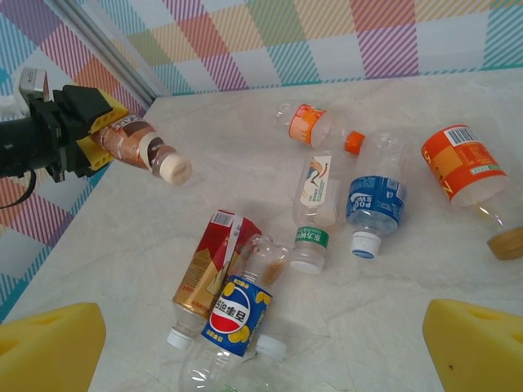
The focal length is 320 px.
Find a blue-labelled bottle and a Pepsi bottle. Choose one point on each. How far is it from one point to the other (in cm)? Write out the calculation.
Blue-labelled bottle: pixel (378, 188), depth: about 36.5 cm
Pepsi bottle: pixel (222, 334), depth: about 35.3 cm
Gap across the image: about 24.0 cm
Depth gap = 36.5 - 35.3 = 1.2 cm
Distance = sqrt(gap across the image^2 + depth gap^2) = sqrt(24.0^2 + 1.2^2) = 24.0 cm
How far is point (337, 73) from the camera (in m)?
0.595
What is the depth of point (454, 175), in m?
0.343
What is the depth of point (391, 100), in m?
0.507
